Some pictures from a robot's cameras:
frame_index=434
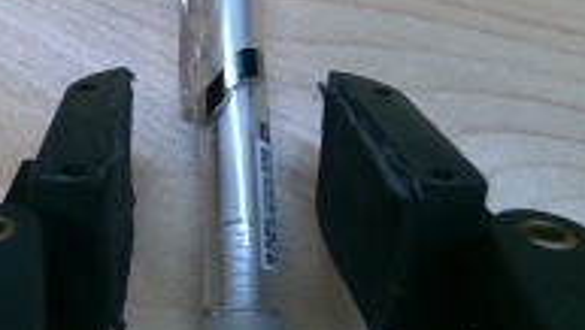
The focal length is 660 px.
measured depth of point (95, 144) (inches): 2.9
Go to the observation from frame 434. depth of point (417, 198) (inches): 2.8
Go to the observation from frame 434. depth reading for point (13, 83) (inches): 4.5
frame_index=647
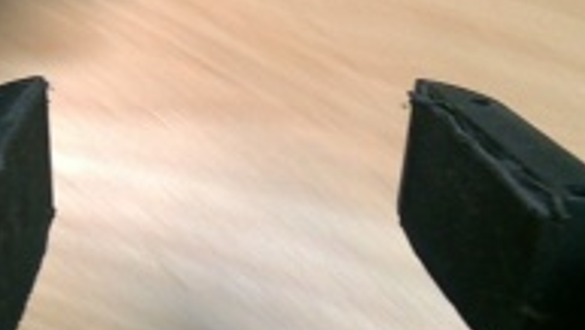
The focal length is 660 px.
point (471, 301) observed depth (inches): 3.5
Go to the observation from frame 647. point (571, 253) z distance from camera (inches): 3.0
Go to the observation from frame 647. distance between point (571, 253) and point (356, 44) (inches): 4.7
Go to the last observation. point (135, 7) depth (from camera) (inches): 7.1
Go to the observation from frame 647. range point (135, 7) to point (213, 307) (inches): 3.5
